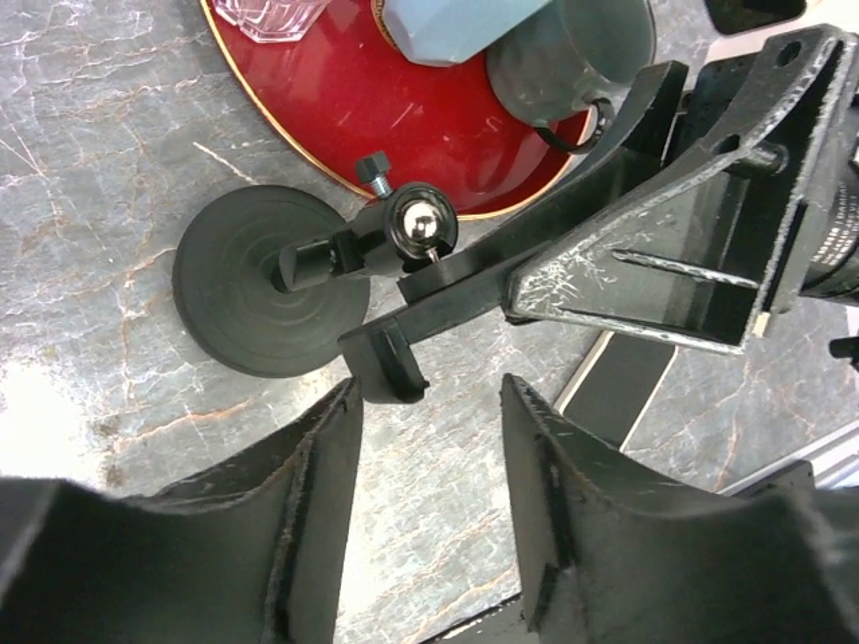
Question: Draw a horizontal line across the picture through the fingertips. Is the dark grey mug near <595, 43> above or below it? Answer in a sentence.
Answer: The dark grey mug near <595, 43> appears above the fingertips in the picture.

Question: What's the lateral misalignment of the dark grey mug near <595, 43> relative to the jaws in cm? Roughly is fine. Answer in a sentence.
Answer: My estimate is 12 cm right.

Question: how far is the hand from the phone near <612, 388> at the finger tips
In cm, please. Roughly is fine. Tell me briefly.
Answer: approx 32 cm

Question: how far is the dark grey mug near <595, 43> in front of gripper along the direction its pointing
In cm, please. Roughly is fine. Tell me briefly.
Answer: The dark grey mug near <595, 43>: 32 cm.

